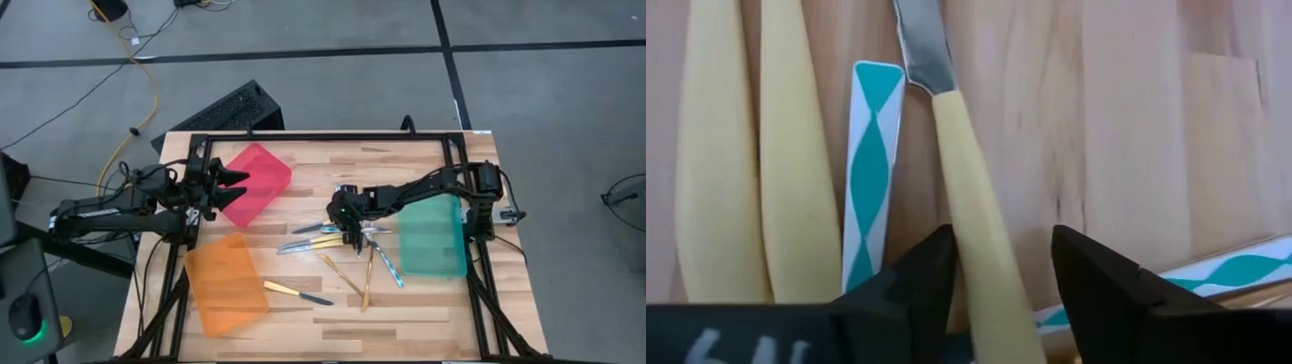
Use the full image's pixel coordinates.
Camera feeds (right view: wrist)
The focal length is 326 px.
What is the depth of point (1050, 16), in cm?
11.8
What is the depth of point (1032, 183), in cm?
10.7
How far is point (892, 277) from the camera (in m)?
0.068
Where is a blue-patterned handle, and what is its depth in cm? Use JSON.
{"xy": [869, 172], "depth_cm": 9.4}
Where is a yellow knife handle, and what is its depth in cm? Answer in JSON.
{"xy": [974, 222], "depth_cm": 9.3}
